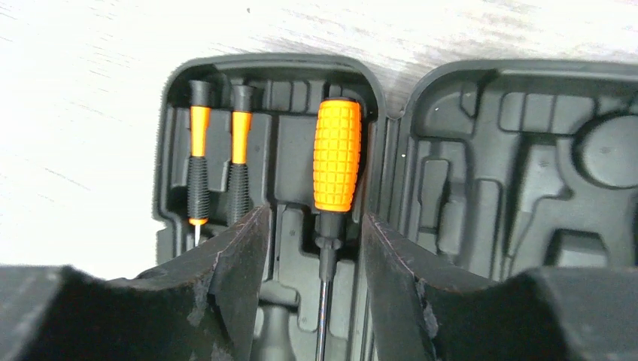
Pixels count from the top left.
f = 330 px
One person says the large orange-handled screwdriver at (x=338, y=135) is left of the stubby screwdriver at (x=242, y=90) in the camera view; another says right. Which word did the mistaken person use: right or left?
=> left
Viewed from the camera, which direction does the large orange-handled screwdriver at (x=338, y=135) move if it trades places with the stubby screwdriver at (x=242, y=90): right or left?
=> left
